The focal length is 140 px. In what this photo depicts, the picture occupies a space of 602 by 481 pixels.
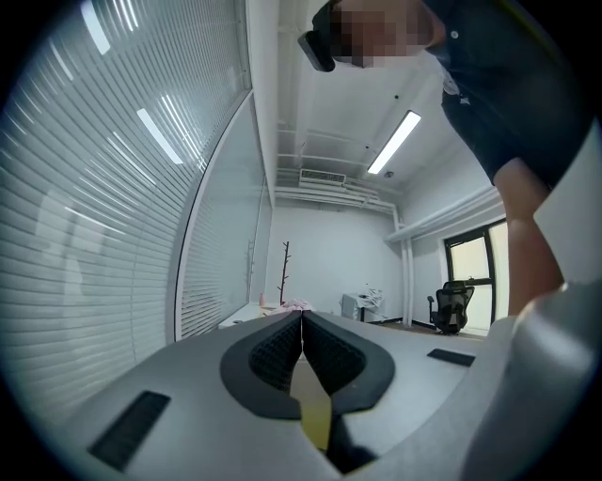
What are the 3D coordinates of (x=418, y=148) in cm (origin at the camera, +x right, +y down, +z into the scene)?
(219.0, -172.3, 188.9)

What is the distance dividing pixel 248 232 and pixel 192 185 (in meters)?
0.901

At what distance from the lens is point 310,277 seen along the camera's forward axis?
275.9 cm

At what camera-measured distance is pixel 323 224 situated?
310.1 centimetres

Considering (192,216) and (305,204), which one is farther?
(305,204)

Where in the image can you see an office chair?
(452, 305)

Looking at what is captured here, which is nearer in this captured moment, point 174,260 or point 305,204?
point 174,260

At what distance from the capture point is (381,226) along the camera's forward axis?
10.656 ft

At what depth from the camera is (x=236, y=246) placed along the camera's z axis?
1.053 metres

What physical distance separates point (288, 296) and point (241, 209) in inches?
79.95

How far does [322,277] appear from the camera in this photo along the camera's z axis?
2788 mm

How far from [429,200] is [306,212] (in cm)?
263.3

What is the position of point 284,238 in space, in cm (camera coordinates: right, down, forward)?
(-31.7, -6.7, 288.6)

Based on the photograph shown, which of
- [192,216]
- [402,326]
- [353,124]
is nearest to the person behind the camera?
[192,216]

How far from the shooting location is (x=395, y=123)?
1635 mm

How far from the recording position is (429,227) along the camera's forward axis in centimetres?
214.0

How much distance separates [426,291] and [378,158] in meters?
2.662

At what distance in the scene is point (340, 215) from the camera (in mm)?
3223
